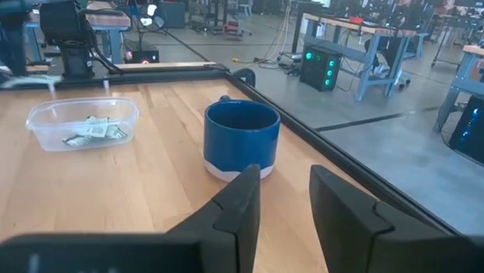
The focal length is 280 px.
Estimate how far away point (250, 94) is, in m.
0.666
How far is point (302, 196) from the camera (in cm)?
35.6
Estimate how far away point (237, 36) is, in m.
4.792
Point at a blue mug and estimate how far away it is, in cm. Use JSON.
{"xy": [242, 121], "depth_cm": 41.3}
